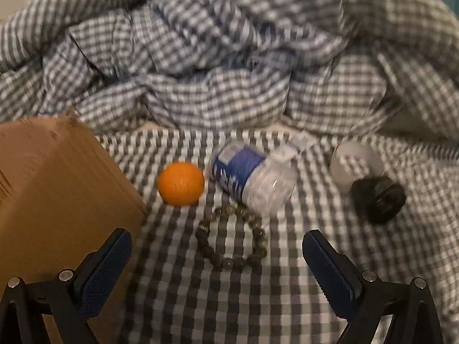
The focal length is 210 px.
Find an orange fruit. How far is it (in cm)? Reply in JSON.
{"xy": [181, 183], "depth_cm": 23.8}
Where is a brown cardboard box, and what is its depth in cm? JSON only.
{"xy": [34, 196], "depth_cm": 8.5}
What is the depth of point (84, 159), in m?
0.128
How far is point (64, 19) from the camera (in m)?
0.222
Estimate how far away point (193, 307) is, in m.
0.161
